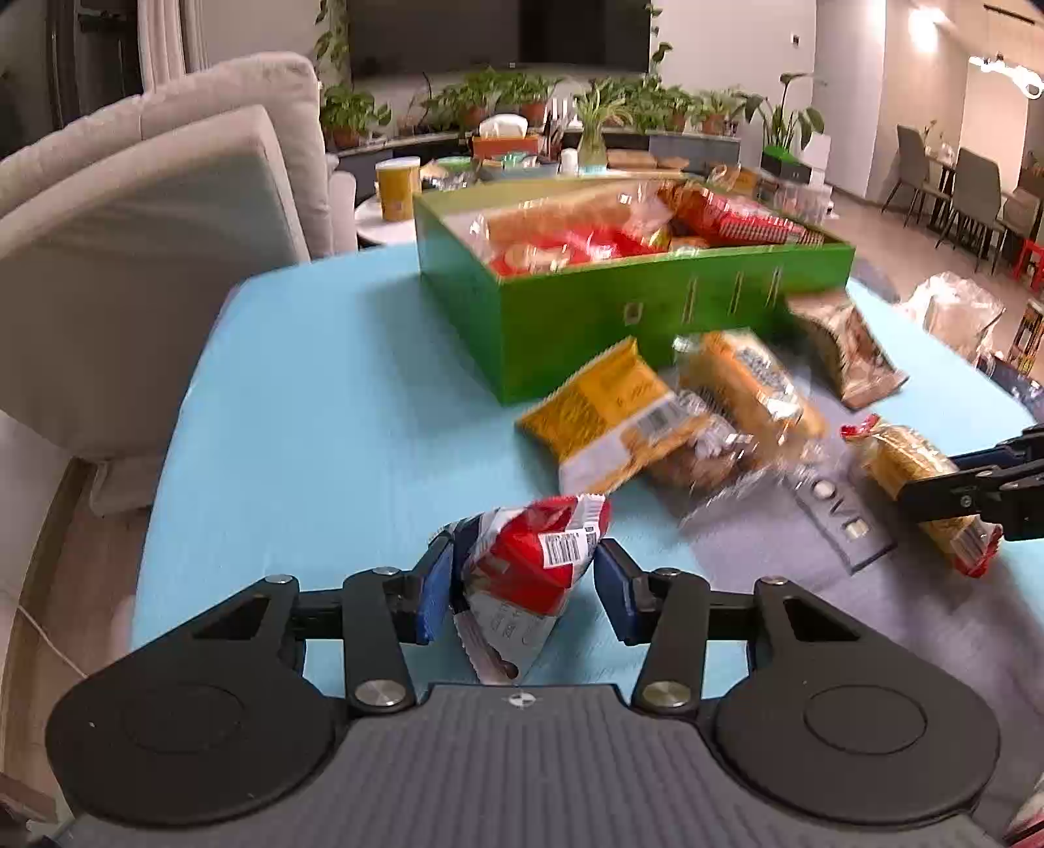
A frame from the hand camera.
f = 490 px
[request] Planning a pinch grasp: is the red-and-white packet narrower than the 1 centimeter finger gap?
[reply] no
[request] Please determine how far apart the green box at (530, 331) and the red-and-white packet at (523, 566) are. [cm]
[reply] 12.9 centimeters
